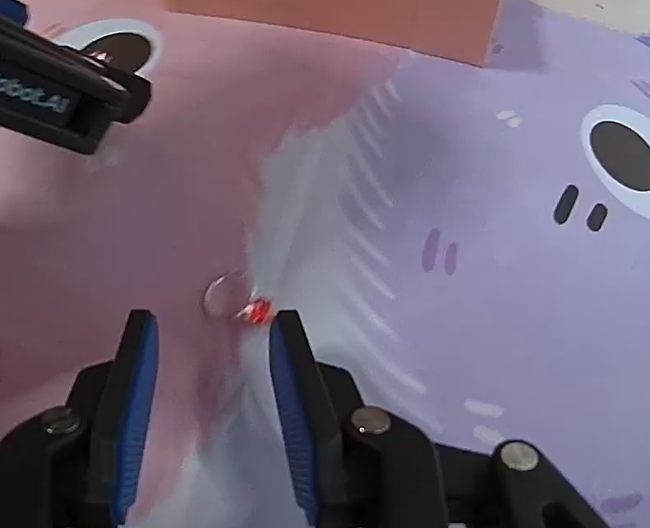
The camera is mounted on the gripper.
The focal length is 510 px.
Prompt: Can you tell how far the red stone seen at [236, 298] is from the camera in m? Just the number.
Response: 0.153

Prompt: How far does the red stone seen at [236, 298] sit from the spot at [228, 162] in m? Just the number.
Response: 0.055

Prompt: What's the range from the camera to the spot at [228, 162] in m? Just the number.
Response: 0.179

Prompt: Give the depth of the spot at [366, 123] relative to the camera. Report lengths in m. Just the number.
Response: 0.193

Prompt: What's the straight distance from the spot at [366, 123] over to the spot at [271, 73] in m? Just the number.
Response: 0.049

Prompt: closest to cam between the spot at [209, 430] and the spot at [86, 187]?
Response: spot at [209, 430]

